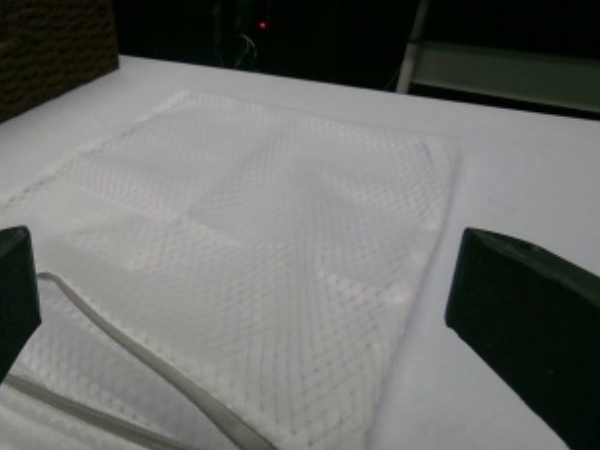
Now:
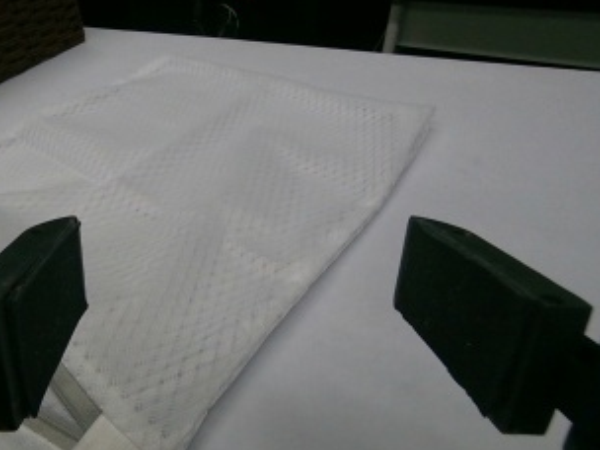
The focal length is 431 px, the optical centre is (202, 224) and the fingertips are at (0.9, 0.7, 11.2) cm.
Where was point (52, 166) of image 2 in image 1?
[105, 203]
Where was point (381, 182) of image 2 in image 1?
[437, 207]
